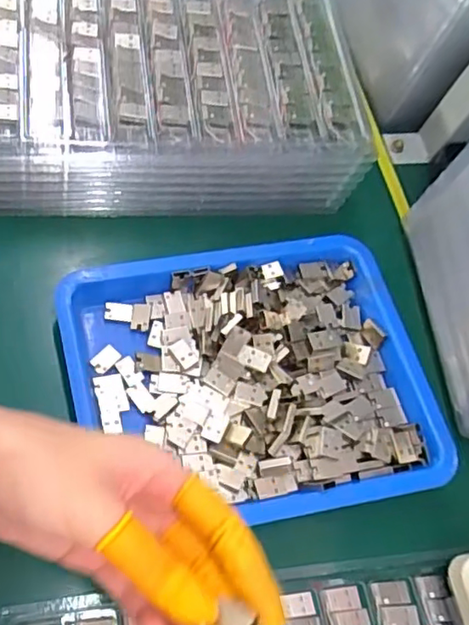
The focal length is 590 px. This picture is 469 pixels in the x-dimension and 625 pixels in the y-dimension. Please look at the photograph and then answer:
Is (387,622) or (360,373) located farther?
(360,373)

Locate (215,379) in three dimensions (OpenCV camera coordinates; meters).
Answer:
(-0.014, 0.042, 0.367)

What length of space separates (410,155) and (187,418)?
0.975 feet

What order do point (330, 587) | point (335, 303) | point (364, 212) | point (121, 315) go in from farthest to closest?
point (364, 212) → point (335, 303) → point (121, 315) → point (330, 587)

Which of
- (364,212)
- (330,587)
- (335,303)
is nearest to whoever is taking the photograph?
(330,587)

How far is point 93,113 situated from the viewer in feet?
1.261

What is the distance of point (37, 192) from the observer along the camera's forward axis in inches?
15.20

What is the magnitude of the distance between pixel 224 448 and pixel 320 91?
253 millimetres

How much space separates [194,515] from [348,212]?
290mm

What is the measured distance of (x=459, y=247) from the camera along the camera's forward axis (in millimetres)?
430

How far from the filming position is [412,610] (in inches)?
13.63

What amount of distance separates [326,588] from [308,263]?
0.206 m

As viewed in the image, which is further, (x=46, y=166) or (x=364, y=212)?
(x=364, y=212)

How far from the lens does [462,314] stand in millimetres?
424

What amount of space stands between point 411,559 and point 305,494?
77 mm

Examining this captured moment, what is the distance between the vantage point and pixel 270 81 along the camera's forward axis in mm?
430

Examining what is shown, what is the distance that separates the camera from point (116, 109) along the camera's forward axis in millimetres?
388

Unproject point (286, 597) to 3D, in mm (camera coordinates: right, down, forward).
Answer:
(27, 159, 330)

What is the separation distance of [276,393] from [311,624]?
0.129 meters

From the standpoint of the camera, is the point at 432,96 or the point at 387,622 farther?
the point at 432,96

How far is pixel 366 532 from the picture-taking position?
37.3 cm

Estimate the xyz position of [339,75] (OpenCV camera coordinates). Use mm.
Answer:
(66, -162, 444)

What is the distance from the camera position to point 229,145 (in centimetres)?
40.4
